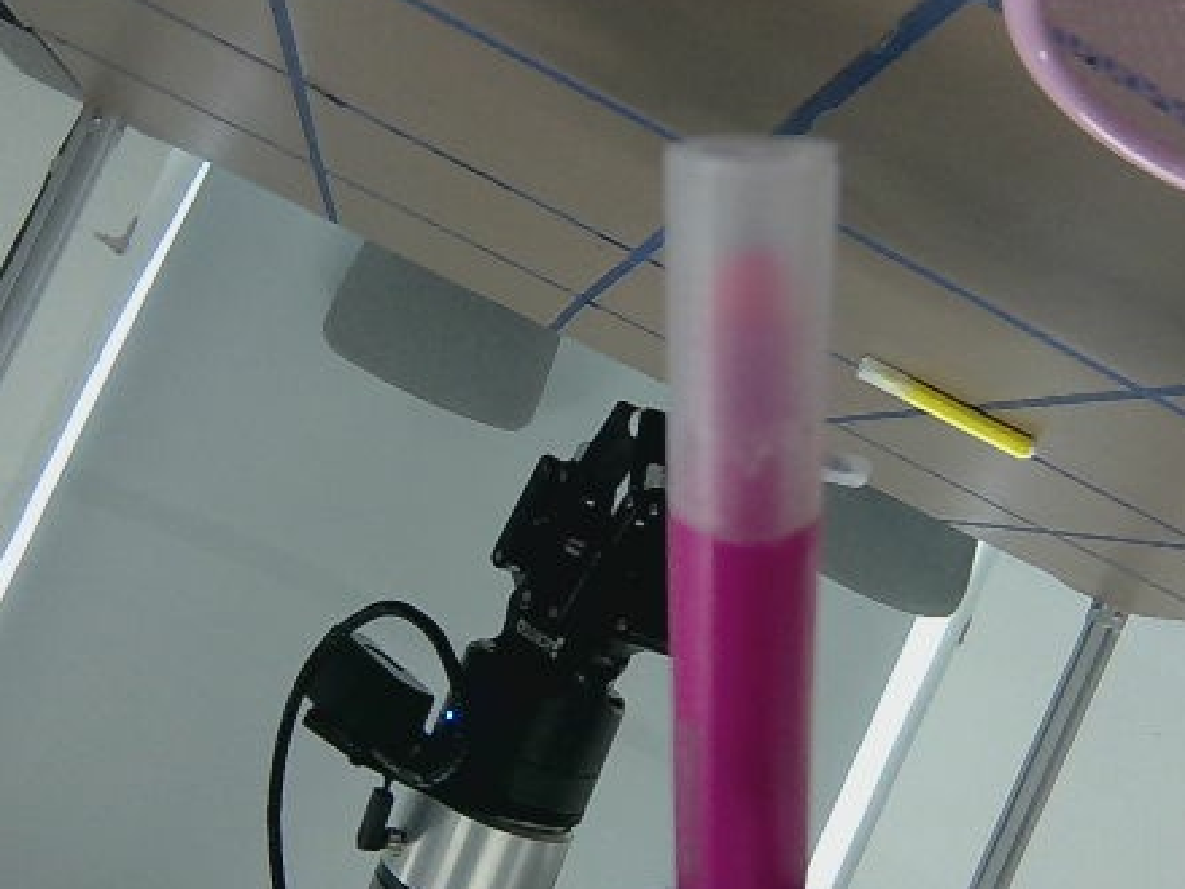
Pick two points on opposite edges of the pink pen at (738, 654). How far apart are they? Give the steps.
Actual size ≈ 1.5 cm
Endpoints: (671, 654), (811, 654)
Apparent size = 811 - 671 = 140 px
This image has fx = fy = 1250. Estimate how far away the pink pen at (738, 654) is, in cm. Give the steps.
Distance = focal length · actual size / apparent size = 1250 · 1.5 / 140 = 13.4 cm
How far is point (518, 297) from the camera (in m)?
1.193
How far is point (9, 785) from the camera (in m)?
2.398
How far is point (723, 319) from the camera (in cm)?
12.1
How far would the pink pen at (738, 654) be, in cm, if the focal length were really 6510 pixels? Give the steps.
Distance = focal length · actual size / apparent size = 6510 · 1.5 / 140 = 69.8 cm
